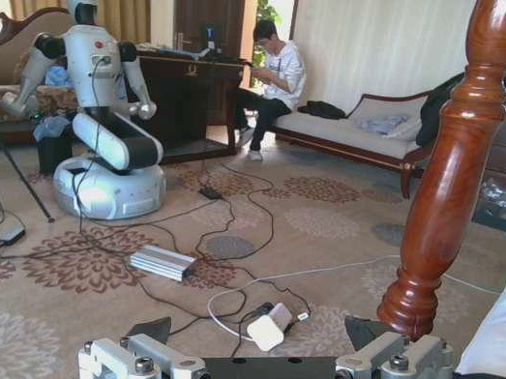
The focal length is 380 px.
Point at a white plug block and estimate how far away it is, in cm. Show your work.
Position in the image: (269, 328)
Edge pixels: (263, 315), (283, 342)
Size in the image = √((283 − 263)² + (342 − 315)²) = 34 px
Real size ≈ 10.5 cm
Depth = focal length × real size ÷ size in the image = 380 × 10.5 ÷ 34 = 117.4 cm
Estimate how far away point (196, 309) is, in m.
1.411
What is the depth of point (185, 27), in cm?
410.7
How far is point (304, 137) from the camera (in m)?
3.434
